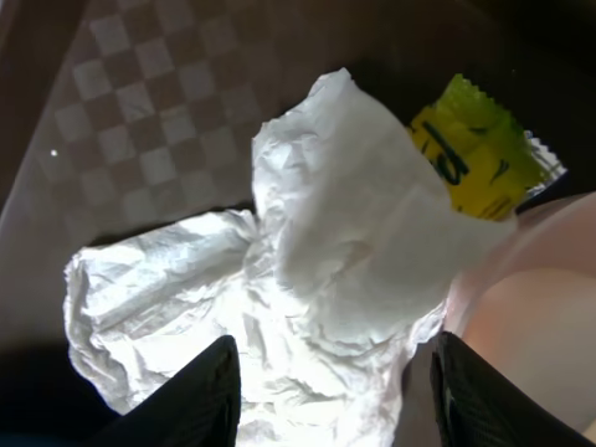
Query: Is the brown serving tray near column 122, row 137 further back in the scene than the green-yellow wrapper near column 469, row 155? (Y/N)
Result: Y
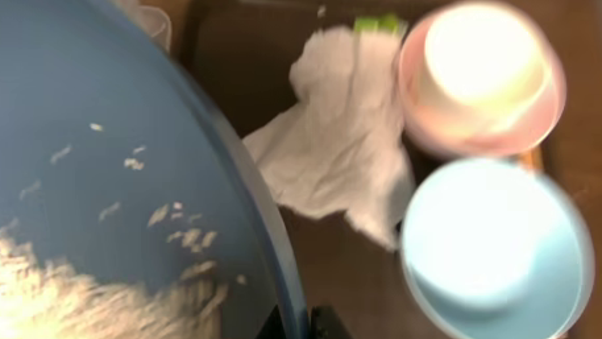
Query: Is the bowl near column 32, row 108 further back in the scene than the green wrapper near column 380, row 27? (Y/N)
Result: N
